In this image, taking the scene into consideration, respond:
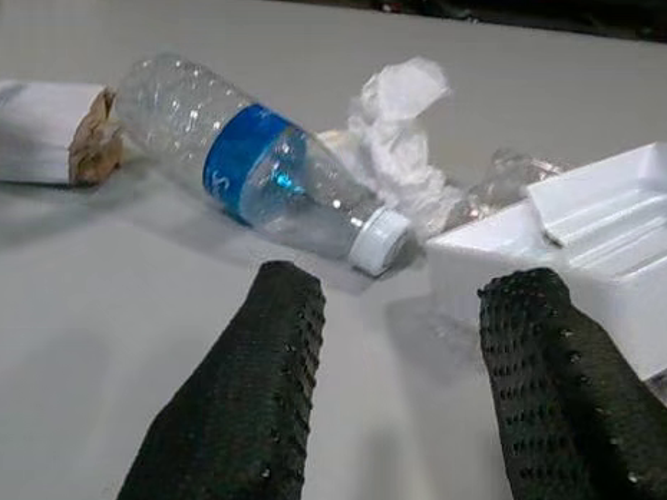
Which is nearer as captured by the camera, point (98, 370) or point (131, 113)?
point (98, 370)

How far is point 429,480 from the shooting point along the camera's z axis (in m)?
0.17

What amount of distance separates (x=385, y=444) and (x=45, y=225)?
0.18 meters

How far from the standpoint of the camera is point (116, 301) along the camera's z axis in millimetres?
226

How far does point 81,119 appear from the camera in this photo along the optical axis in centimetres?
27.9

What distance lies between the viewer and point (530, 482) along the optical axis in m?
0.08

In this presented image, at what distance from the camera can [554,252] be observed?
0.769ft

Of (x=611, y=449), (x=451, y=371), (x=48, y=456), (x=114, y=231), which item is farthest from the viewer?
(x=114, y=231)

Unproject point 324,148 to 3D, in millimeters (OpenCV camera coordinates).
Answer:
(-4, -47, 267)

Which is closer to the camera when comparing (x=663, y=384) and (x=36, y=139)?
(x=663, y=384)

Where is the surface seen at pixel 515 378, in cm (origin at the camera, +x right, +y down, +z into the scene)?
(2.7, 1.9, 8.4)

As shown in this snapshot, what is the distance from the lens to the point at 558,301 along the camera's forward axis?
8.0 cm

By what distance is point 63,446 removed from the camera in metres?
0.17

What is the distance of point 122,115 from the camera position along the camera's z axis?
0.926ft

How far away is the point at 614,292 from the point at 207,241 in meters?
0.18

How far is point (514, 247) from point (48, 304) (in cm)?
18.3

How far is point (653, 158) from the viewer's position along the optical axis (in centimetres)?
27.0

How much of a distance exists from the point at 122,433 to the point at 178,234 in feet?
0.37

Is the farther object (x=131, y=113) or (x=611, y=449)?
(x=131, y=113)

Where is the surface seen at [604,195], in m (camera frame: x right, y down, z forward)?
(0.122, -0.024, 0.255)

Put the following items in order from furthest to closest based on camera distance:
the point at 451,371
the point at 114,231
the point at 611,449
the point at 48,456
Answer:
the point at 114,231
the point at 451,371
the point at 48,456
the point at 611,449

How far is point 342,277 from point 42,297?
4.64 inches

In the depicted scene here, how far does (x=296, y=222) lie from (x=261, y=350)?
0.19 meters
